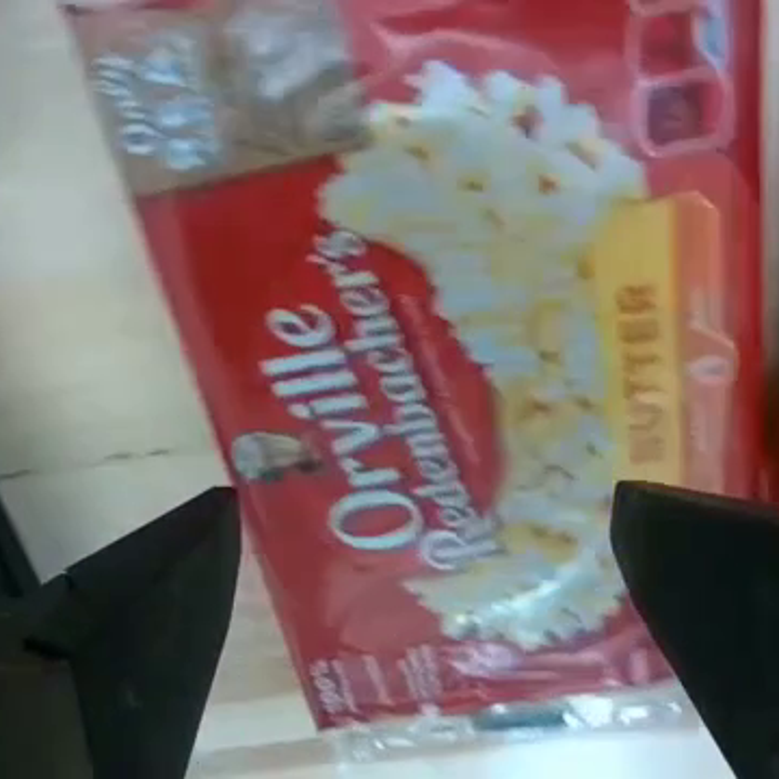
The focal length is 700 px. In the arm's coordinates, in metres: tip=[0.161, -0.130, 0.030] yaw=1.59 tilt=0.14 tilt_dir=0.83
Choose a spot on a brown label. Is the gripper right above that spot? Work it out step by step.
Brown label: pixel (226, 85)
Spot straight below the gripper: (402, 451)
Gap right in the image ≈ -0.027 m
Gap up in the image ≈ 0.062 m
Image right, in the arm's axes = (cos(yaw), sin(yaw)) = (cos(1.59), sin(1.59)) = (-0.019, 1.000)
Image up, in the arm's axes = (-sin(yaw), cos(yaw)) = (-1.000, -0.019)
Move = gap right · image right + gap up · image up = -0.027 · (-0.019, 1.000) + 0.062 · (-1.000, -0.019) = (-0.061, -0.028) m
New position = tip + move = (0.161, -0.130) + (-0.061, -0.028) = (0.100, -0.158) m
Distance to move = √((-0.061)² + (-0.028)²) = 0.067 m
Lined up (within 0.02 m)? 0.067 ≥ 0.02, so no
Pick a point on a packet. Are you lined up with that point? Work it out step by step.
Packet: pixel (442, 176)
Spot straight below the gripper: (402, 451)
Gap right in the image ≈ 0.005 m
Gap up in the image ≈ 0.049 m
Image right, in the arm's axes = (cos(yaw), sin(yaw)) = (cos(1.59), sin(1.59)) = (-0.019, 1.000)
Image up, in the arm's axes = (-sin(yaw), cos(yaw)) = (-1.000, -0.019)
Move = gap right · image right + gap up · image up = 0.005 · (-0.019, 1.000) + 0.049 · (-1.000, -0.019) = (-0.049, 0.004) m
New position = tip + move = (0.161, -0.130) + (-0.049, 0.004) = (0.112, -0.126) m
Distance to move = √((-0.049)² + 0.004²) = 0.049 m
Lined up (within 0.02 m)? 0.049 ≥ 0.02, so no
